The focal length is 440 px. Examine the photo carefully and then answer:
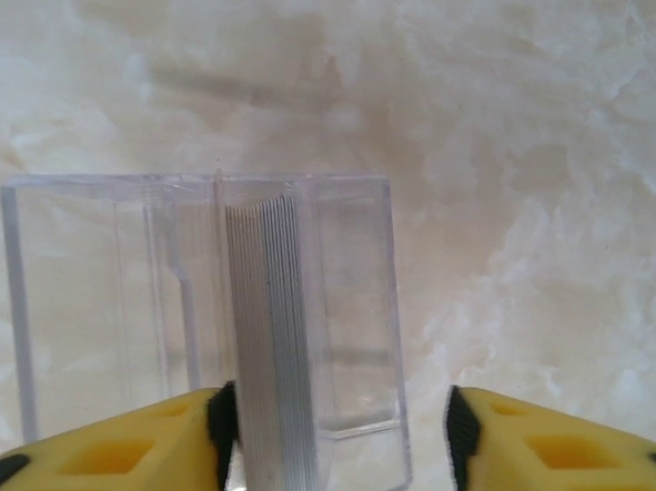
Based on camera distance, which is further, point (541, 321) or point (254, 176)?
point (541, 321)

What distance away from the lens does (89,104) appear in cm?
15.9

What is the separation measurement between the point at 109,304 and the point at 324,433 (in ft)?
0.321

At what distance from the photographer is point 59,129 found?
6.14 inches

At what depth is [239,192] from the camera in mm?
172

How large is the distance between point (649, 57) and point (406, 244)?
17.8cm

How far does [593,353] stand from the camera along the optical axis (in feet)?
0.711

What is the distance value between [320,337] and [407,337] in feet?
0.129

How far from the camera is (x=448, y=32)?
0.648 feet

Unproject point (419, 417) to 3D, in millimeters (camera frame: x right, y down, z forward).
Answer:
(40, 76, 191)

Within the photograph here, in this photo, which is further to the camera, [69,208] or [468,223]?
[468,223]

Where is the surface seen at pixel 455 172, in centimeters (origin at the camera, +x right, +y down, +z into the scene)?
(5.8, -3.3, 19.7)

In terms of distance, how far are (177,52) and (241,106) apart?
0.031m

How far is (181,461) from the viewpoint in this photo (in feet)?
0.224

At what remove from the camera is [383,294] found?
0.187 metres

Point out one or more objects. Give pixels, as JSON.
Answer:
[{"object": "clear plastic stand", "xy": [93, 296]}]

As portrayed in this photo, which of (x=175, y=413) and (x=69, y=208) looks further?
(x=69, y=208)

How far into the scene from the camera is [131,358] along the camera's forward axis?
161mm
